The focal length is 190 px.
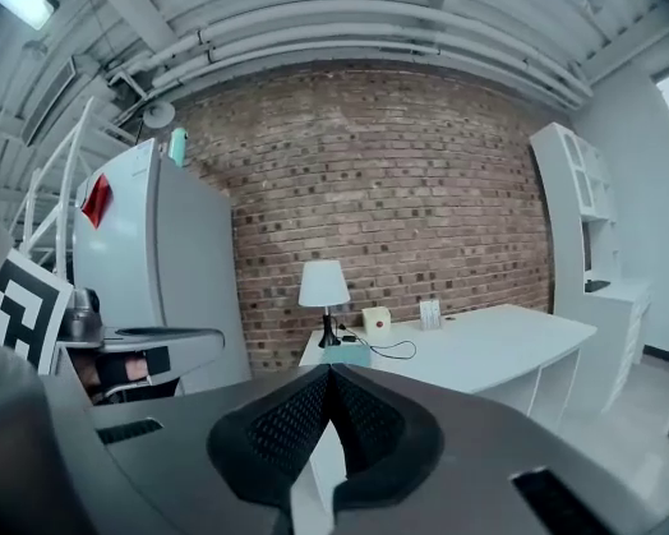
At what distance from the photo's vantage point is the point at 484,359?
0.499 meters

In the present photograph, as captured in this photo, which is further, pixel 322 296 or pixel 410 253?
pixel 410 253

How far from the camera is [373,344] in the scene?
759 millimetres

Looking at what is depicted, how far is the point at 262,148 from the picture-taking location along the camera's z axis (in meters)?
0.970

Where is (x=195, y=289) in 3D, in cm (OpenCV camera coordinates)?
(-50.1, 7.8, 61.3)

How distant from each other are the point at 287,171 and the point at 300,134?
0.799ft

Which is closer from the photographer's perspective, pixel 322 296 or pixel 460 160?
pixel 322 296

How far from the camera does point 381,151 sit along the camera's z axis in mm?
975

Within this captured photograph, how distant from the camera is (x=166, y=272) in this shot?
1.556ft

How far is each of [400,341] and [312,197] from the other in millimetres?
816

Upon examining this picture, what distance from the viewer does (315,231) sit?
0.985 m

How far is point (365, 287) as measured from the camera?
39.09 inches

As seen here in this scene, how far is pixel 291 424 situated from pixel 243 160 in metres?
1.239

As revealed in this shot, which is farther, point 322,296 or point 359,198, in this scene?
point 359,198

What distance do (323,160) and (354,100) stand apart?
473 millimetres

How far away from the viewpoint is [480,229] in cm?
99.1

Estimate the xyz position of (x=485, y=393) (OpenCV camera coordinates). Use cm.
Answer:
(39.1, 32.7, 37.0)

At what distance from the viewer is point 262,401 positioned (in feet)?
0.215

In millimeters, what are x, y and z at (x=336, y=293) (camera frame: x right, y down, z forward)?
(7, 95, 714)

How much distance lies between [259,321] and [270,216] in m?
0.567

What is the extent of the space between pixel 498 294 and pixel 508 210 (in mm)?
559
